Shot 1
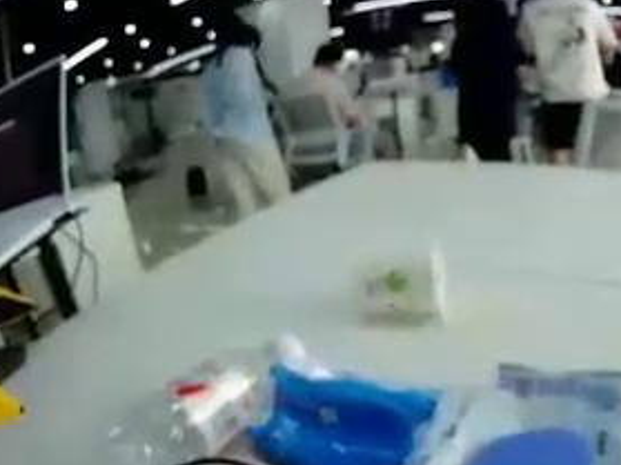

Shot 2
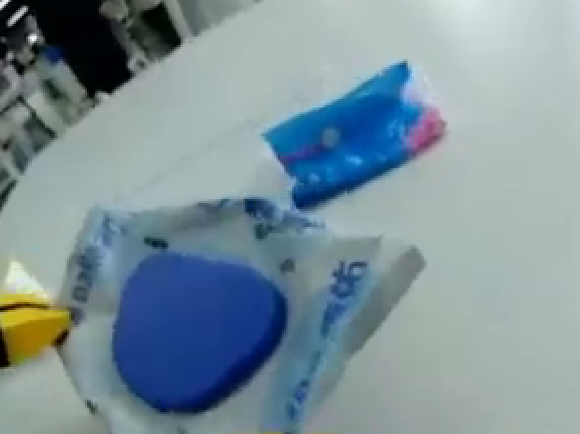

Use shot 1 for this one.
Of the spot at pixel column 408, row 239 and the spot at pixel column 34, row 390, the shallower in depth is the spot at pixel column 34, row 390.
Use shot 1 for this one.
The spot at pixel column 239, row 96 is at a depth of 9 ft.
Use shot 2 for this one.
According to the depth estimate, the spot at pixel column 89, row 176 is 2 ft from the camera.
